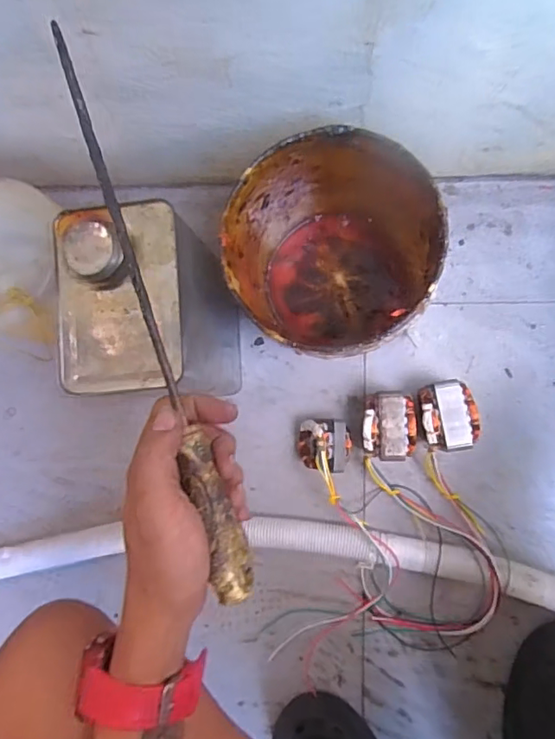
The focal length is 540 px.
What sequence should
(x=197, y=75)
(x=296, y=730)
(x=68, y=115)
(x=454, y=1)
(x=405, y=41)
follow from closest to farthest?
(x=454, y=1), (x=405, y=41), (x=197, y=75), (x=68, y=115), (x=296, y=730)

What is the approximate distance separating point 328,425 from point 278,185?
26.1 centimetres

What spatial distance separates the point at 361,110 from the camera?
1.714 feet

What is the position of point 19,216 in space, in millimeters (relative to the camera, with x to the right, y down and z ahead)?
(-234, -139, 495)

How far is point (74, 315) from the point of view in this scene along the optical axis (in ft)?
1.499

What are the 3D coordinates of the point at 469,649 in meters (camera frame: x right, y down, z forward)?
(0.219, 0.319, 0.619)

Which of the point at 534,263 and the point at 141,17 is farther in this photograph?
the point at 534,263

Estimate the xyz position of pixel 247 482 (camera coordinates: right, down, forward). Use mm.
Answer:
(-35, 133, 641)

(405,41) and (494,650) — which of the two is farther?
(494,650)

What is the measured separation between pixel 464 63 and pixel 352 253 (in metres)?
0.241

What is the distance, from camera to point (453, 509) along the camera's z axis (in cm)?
62.1

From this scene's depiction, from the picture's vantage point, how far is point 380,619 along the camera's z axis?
632mm

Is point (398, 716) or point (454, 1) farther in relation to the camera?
point (398, 716)

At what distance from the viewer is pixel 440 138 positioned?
0.565 m

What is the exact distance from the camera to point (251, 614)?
25.53 inches

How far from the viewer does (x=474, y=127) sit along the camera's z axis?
0.543 metres

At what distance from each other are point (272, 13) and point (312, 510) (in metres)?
0.489

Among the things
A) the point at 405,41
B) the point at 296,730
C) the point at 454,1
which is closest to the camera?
the point at 454,1

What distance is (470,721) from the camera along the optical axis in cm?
61.8

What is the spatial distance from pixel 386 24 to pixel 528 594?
22.03 inches

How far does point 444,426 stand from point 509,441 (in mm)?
119

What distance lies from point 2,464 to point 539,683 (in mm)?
685

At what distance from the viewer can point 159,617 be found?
0.940ft
